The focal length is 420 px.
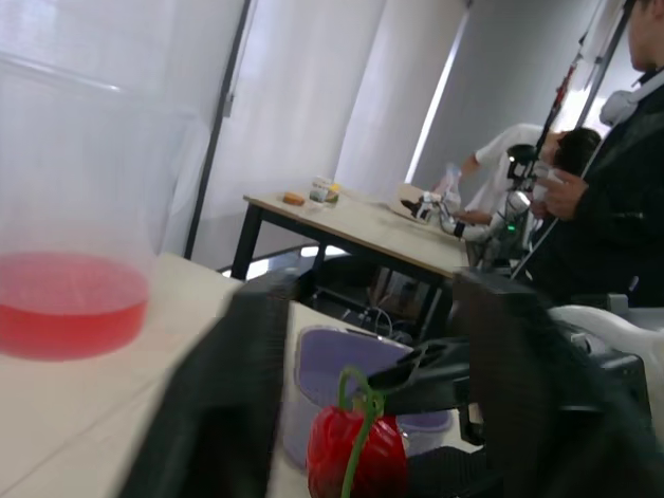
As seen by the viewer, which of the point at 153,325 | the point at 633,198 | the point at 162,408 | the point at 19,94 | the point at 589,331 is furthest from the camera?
the point at 633,198

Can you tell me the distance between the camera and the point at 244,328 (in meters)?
0.07

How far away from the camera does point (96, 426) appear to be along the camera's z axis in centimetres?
34.0

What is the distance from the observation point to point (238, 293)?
0.08 m

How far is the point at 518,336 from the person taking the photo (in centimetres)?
6.8

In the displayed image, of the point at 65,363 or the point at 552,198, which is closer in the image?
the point at 65,363

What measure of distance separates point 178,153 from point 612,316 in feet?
1.32

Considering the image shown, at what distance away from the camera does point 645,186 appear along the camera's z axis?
2.786ft

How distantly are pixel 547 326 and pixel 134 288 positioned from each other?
447 millimetres

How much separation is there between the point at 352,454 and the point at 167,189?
39.8 cm

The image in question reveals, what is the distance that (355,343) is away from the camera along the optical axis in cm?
47.1

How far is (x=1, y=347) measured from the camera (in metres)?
0.39

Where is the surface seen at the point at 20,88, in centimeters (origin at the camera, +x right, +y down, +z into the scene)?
(-24.4, -12.6, 32.4)

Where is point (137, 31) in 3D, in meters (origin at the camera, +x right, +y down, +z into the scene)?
(-0.425, -0.477, 0.907)

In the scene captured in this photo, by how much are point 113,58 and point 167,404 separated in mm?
1013

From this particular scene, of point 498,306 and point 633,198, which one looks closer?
point 498,306

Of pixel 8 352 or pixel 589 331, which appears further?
pixel 8 352

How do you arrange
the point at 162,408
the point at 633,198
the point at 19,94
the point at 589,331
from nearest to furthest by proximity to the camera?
the point at 162,408
the point at 589,331
the point at 19,94
the point at 633,198

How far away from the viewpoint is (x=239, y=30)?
1249 mm

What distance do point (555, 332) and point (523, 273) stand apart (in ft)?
3.56

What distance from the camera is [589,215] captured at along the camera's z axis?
87.8cm

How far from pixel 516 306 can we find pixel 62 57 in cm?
95.5

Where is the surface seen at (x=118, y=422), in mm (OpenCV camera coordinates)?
(-181, 148, 352)
